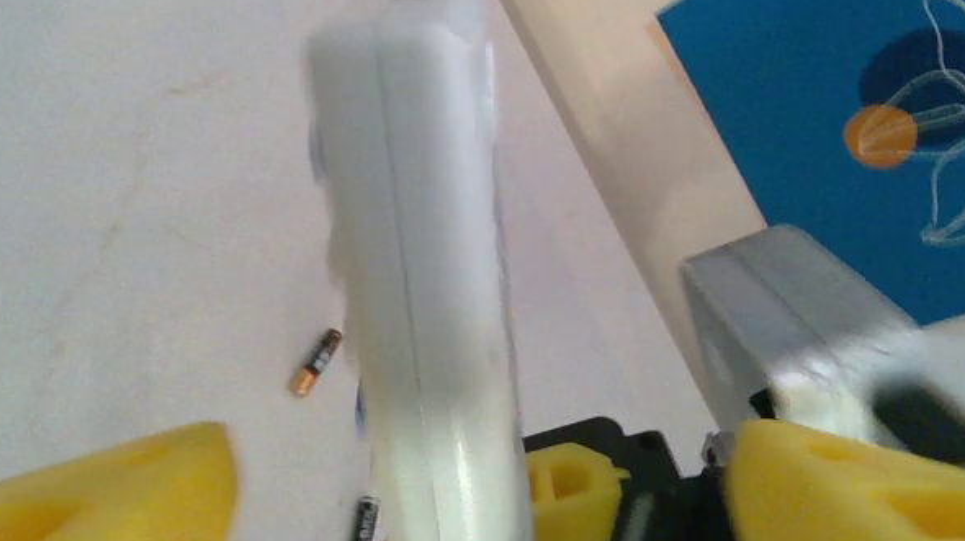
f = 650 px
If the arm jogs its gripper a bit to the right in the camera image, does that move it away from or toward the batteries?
away from
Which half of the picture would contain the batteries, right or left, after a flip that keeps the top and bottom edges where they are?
right
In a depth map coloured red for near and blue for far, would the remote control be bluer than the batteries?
no
